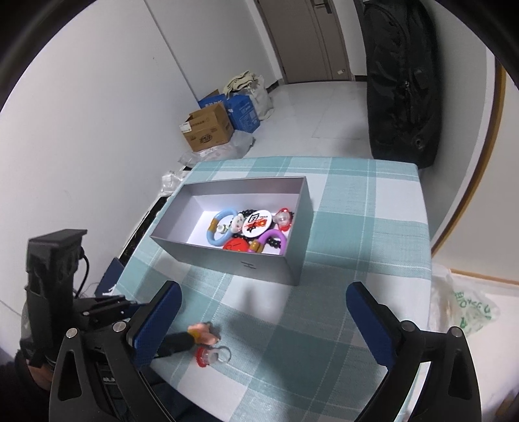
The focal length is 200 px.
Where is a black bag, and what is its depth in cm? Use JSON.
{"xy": [404, 101], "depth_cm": 24.6}
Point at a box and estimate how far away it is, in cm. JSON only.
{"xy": [208, 128], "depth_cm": 103.8}
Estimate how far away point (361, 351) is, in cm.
13.6
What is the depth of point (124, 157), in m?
0.847
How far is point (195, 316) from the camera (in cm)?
20.8
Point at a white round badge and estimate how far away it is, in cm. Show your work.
Pixel: (258, 221)
Opposite edges: (242, 234), (270, 213)
Span in pixels = sqrt((270 - 242)**2 + (234 - 213)**2) = 35 px
Real span ~ 4.4 cm
Distance from the camera = focal length * real span / span in pixels = 200 * 4.4 / 35 = 25.1 cm
